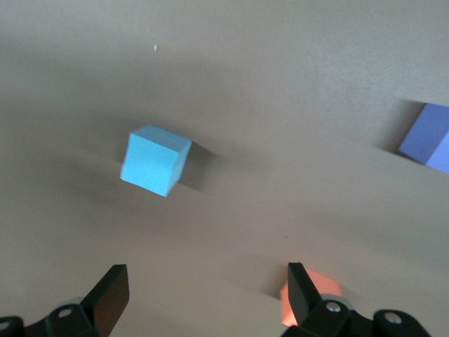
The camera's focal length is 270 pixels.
Query: If you push the orange block at column 326, row 286 sideways from its left side, as seen from the camera, does it move toward the gripper or away from the gripper?
Result: Away from the gripper
Query: Suppose the wrist-camera picture is spun 180 degrees. Of the blue block at column 158, row 151 or the orange block at column 326, row 286, which ends up closer to the image's top?
Result: The orange block
Query: Panning which way, right or left, would bring the orange block at column 326, row 286 through the centre of the view before it exits?
Result: Right
